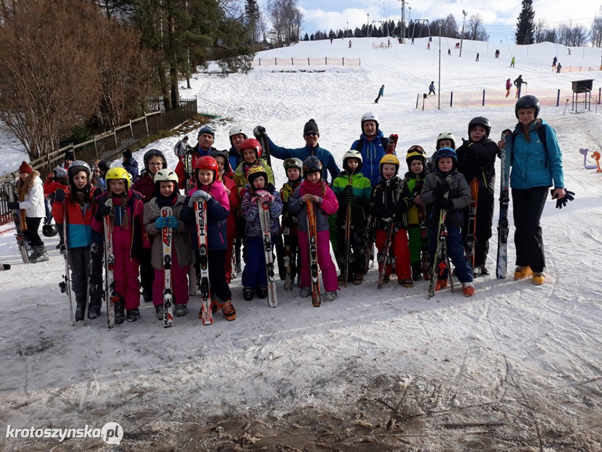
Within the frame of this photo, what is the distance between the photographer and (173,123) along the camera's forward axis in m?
26.9

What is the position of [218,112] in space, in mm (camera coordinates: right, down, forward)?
(-5702, -7812, 31594)

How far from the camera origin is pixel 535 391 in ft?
12.2

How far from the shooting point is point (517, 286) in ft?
19.3

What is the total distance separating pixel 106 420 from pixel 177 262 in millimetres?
2158

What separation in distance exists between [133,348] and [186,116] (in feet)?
83.7

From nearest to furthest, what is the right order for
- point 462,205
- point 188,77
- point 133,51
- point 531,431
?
1. point 531,431
2. point 462,205
3. point 133,51
4. point 188,77

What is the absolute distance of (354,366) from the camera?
14.0 ft

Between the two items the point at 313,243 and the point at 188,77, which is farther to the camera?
the point at 188,77

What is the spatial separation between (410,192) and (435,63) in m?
54.4

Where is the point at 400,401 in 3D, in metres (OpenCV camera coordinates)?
(0.81, 1.42, 3.70)

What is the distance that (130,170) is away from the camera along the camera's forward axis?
8.92 meters

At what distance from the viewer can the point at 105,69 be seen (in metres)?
24.0

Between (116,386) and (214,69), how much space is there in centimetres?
5031

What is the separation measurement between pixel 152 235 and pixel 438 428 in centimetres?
380

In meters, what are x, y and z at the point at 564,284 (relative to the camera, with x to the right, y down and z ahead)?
(3.33, 0.74, 5.79)

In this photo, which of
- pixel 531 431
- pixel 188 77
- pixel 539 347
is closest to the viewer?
pixel 531 431

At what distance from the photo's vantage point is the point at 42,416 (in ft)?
12.3

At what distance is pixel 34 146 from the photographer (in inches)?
778

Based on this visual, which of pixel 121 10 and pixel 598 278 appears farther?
pixel 121 10

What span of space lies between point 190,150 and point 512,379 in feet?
18.5

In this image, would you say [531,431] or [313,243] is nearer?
[531,431]

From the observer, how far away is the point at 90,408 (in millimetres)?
3834
